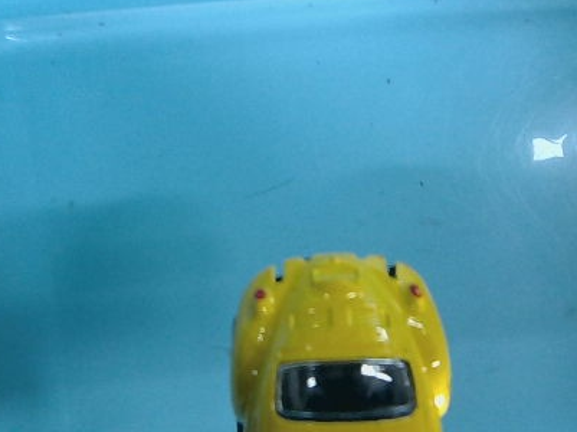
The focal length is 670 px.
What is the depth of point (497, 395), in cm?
25.5
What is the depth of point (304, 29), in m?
0.239
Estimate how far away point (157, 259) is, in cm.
24.4
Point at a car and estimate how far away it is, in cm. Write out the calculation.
Pixel: (340, 340)
Opposite edges: (232, 383), (449, 383)
Apparent size = 449 - 232 = 217 px
True size: about 4.7 cm
Distance = focal length * true size / apparent size = 670 * 4.7 / 217 = 14.5 cm
